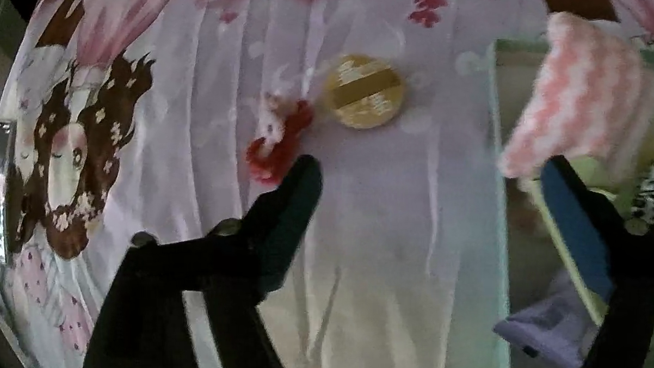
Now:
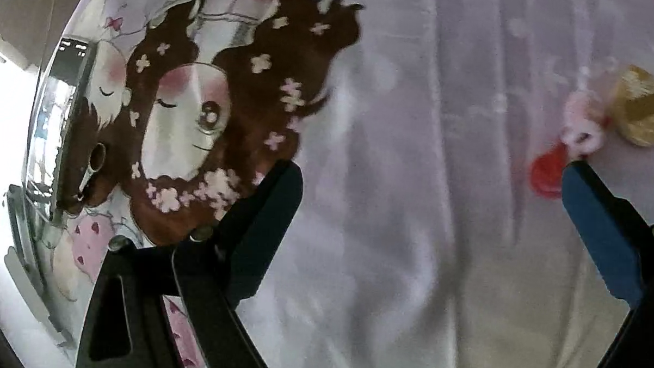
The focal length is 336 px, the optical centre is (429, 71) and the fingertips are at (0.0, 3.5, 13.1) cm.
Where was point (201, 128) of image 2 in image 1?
[73, 167]
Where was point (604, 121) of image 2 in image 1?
[280, 112]
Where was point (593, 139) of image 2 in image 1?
[274, 129]
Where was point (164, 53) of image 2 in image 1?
[53, 120]
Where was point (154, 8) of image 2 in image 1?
[45, 88]
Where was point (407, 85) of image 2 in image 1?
[172, 113]
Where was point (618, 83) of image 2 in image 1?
[332, 75]
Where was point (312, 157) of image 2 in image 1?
[125, 173]
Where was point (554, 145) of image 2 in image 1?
[255, 139]
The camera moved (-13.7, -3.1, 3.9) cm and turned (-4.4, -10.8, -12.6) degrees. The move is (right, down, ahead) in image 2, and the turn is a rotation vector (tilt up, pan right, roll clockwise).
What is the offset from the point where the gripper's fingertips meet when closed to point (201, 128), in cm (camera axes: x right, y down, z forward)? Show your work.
Match in image 1: (73, 167)
Lens distortion: large, but it mostly cancels out here
Corrected for the turn = (73, 167) rotated by (4.4, 10.8, 12.6) degrees = (181, 67)
Parallax in y = 67 - 128 = -61 px
Pixels from centre = 67 - 71 = -4 px
Depth = (focal length * move down - pixels from centre * move ahead) / parallax = (336 * (-3.1) - (-4) * 3.9) / (-61) = (-1041.6 - (-15.6)) / (-61) = -1026 / (-61) = 16.8 cm
Right of the camera ≈ -14.0 cm
Down from the camera ≈ 3.4 cm
Offset = (right, down, depth) - fingertips = (-14.0, 3.4, 16.8) - (0.0, 3.5, 13.1) = (-14.0, -0.1, 3.7) cm
Is that point where the fingertips would close? no
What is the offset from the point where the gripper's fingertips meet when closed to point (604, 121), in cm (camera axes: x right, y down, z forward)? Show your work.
Match in image 1: (280, 112)
Lens distortion: too large to triangulate
Estimated depth ≈ 15.0 cm
Right of the camera ≈ 8.7 cm
Down from the camera ≈ 2.5 cm
Offset = (right, down, depth) - fingertips = (8.7, 2.5, 15.0) - (0.0, 3.5, 13.1) = (8.7, -1.0, 1.9) cm
Is that point where the fingertips would close? no
